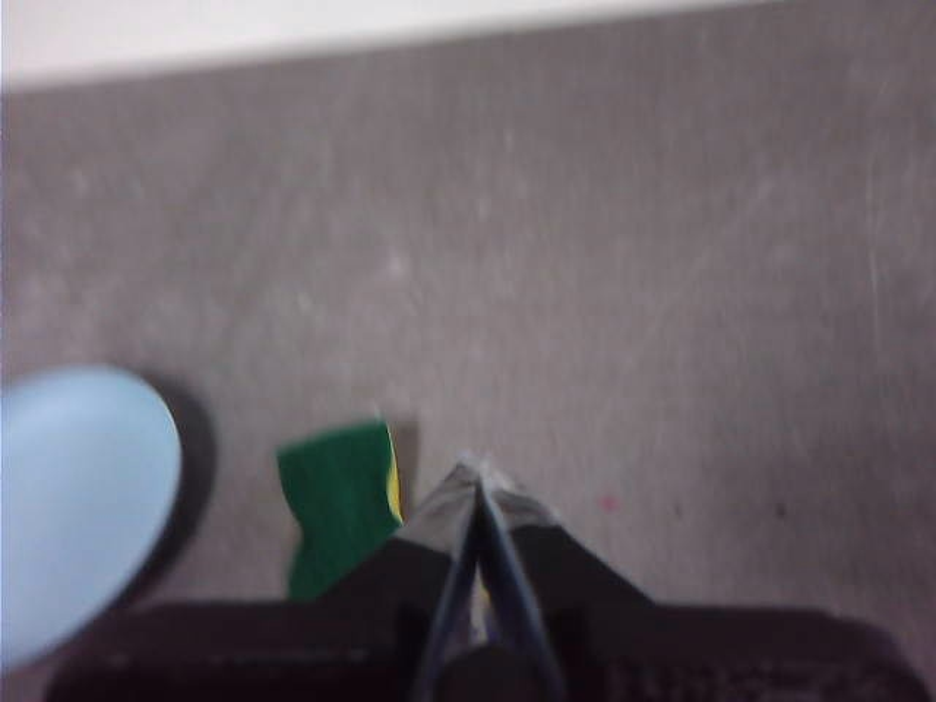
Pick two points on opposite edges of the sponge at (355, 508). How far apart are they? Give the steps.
Real size ≈ 5.9 cm
Opposite edges: (294, 513), (400, 505)
Size in the image = √((400 - 294)² + (513 - 505)²) = 106 px
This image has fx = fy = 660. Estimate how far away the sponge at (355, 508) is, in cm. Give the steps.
Depth = focal length · real size / size in the image = 660 · 5.9 / 106 = 36.7 cm
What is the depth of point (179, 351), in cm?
49.3
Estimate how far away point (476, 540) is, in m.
0.117
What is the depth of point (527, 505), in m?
0.107
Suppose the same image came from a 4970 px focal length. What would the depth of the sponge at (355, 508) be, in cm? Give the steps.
Depth = focal length · real size / size in the image = 4970 · 5.9 / 106 = 276.6 cm
